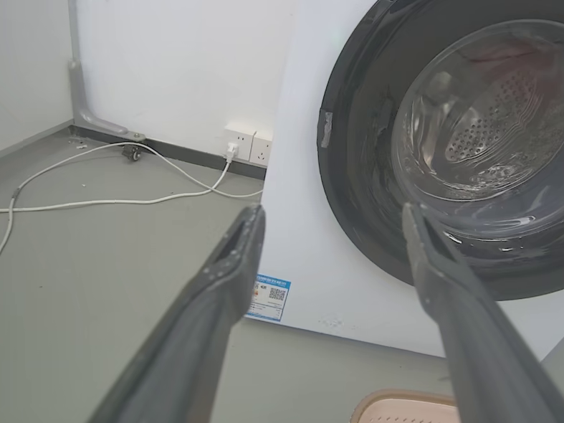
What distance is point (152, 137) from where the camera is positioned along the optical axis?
1259 millimetres

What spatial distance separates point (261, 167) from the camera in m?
1.229

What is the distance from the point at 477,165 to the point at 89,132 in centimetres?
123.9

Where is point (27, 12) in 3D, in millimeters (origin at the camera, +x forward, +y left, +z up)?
(942, 640, 503)

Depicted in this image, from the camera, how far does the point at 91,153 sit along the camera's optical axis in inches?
48.49

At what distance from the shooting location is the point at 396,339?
68.3 centimetres

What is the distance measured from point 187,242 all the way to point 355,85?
65.3cm

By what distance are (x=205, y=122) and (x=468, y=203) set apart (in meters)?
0.910

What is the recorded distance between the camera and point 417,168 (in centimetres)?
50.1

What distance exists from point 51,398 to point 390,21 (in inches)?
28.05

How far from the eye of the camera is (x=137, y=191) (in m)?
1.098

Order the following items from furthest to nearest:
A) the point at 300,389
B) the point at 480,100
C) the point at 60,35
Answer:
the point at 60,35
the point at 300,389
the point at 480,100

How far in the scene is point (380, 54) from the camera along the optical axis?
38.9 centimetres

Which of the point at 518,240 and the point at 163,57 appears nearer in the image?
the point at 518,240

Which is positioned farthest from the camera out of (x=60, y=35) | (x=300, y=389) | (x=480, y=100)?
(x=60, y=35)

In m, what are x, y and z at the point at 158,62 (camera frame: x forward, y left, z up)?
(1.111, 0.370, 0.455)

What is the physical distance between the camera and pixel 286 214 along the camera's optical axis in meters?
0.563

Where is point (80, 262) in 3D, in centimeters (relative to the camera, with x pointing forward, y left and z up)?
(83.6, 42.8, -10.9)

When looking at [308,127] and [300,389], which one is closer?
[308,127]

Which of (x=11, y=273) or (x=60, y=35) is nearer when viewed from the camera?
(x=11, y=273)

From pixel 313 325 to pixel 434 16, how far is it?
0.566m

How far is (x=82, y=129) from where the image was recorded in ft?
4.155

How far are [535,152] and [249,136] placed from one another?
0.886 meters
